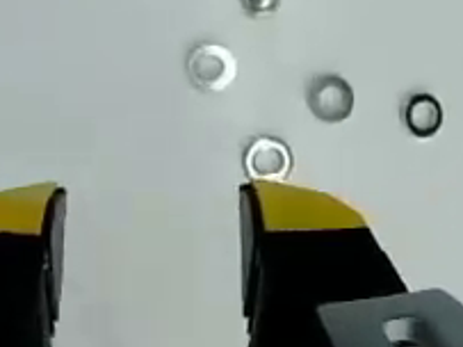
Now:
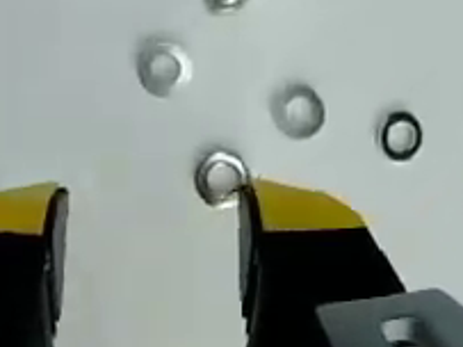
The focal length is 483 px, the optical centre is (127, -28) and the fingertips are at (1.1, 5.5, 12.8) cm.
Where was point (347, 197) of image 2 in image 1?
[350, 196]
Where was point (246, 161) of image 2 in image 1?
[288, 145]
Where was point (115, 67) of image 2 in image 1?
[162, 70]
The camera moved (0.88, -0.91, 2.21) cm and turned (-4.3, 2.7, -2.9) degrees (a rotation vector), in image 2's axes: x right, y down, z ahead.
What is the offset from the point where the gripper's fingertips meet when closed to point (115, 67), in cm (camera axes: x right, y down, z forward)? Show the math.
Match in image 1: (162, 70)
Lens distortion: small
With the camera's turn undone = (162, 70) rotated by (4.3, -2.7, 2.9) degrees = (135, 34)
Disparity in y = 34 - 67 = -33 px
Pixels from centre = 34 - (-28) = 62 px
Depth = (focal length * move down - pixels from centre * move ahead) / disparity = (483 * (-0.91) - 62 * 2.21) / (-33) = (-439.53 - 137.02) / (-33) = -576.55 / (-33) = 17.5 cm
Right of the camera = (x - centre x) * depth / focal length = (115 - 127) * 17.5 / 483 = -0.4 cm
Down from the camera = (y - centre y) * depth / focal length = (67 - (-28)) * 17.5 / 483 = 3.4 cm
Offset = (right, down, depth) - fingertips = (-0.4, 3.4, 17.5) - (1.1, 5.5, 12.8) = (-1.5, -2.1, 4.7) cm
Between the fingers? no
